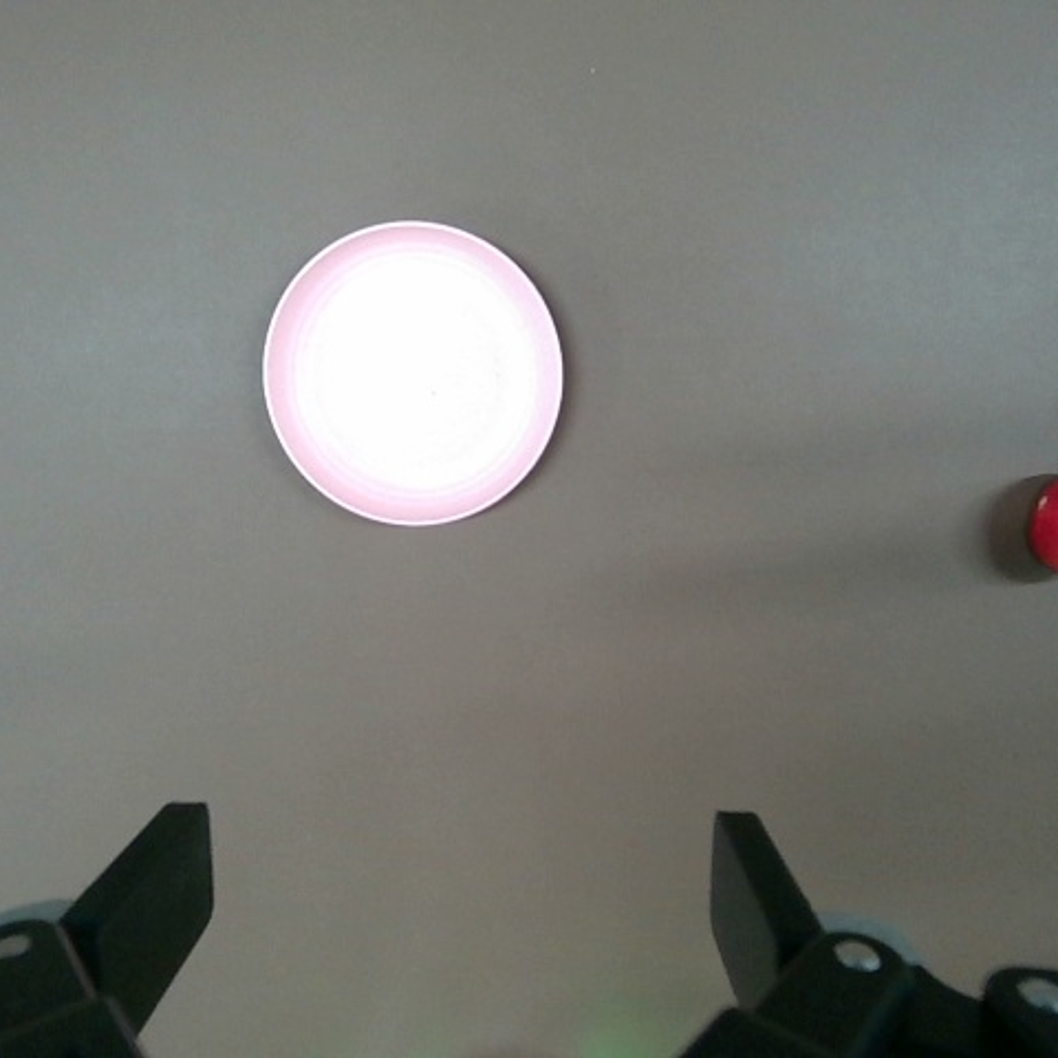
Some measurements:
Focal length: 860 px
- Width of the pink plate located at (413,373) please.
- about 198 millimetres
